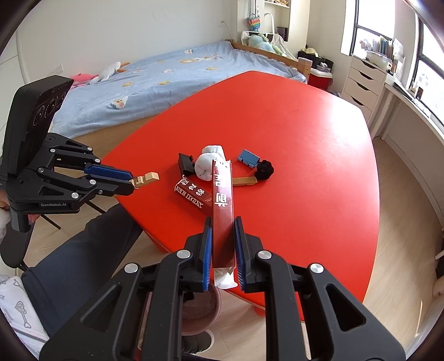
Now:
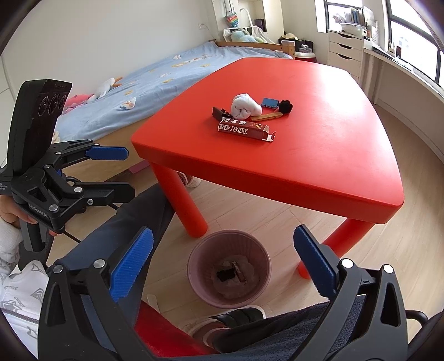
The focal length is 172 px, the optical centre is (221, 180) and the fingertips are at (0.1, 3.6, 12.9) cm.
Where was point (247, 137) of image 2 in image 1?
[201, 212]
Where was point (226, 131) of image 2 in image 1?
[181, 195]
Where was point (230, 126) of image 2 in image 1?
[186, 192]
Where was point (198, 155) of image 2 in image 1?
[146, 221]
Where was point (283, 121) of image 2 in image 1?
[255, 192]
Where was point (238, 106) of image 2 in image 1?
[201, 166]
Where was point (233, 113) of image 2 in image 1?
[196, 171]
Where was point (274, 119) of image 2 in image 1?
[244, 186]
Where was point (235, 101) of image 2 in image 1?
[200, 158]
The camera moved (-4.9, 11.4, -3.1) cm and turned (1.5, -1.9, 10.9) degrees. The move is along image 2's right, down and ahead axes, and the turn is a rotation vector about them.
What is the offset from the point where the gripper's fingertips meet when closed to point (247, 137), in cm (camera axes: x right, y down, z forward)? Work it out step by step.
Same point in image 1: (201, 212)
Lens distortion: small
Corrected for the turn = (201, 212) rotated by (-1.5, 1.9, -10.9) degrees = (213, 219)
Disparity in y = 219 - 137 = 82 px
Pixels from centre = 219 - 180 = 39 px
Depth = (focal length * move down - pixels from centre * move ahead) / disparity = (172 * 11.4 - 39 * (-3.1)) / 82 = (1960.8 - (-120.9)) / 82 = 2081.7 / 82 = 25.4 cm
Right of the camera: about 4.0 cm
Down from the camera: about -6.5 cm
Offset = (right, down, depth) - fingertips = (4.0, -6.5, 25.4) - (0.1, 3.6, 12.9) = (3.9, -10.1, 12.5) cm
Would closing now pinch that exact spot? no
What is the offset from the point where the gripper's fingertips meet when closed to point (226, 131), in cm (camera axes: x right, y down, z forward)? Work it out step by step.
Same point in image 1: (181, 195)
Lens distortion: small
Corrected for the turn = (181, 195) rotated by (-1.5, 1.9, -10.9) degrees = (191, 206)
Disparity in y = 206 - 131 = 75 px
Pixels from centre = 206 - 180 = 26 px
Depth = (focal length * move down - pixels from centre * move ahead) / disparity = (172 * 11.4 - 26 * (-3.1)) / 75 = (1960.8 - (-80.6)) / 75 = 2041.4 / 75 = 27.2 cm
Right of the camera: about 0.8 cm
Down from the camera: about -8.0 cm
Offset = (right, down, depth) - fingertips = (0.8, -8.0, 27.2) - (0.1, 3.6, 12.9) = (0.7, -11.6, 14.3) cm
Would closing now pinch that exact spot? no
